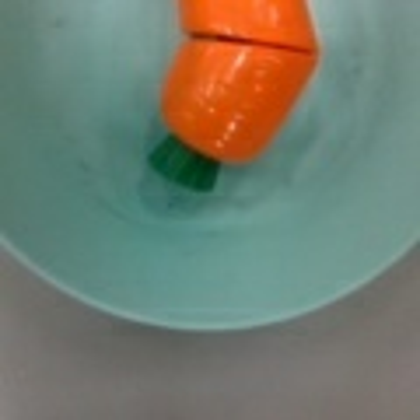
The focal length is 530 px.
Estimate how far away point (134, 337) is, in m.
0.188
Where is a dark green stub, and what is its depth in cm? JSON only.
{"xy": [180, 166], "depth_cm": 14.7}
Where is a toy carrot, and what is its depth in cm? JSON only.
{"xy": [229, 92], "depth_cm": 13.6}
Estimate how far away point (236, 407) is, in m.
0.199
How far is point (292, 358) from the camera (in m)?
0.197
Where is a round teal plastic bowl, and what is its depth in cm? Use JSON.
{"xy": [334, 201], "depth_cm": 15.8}
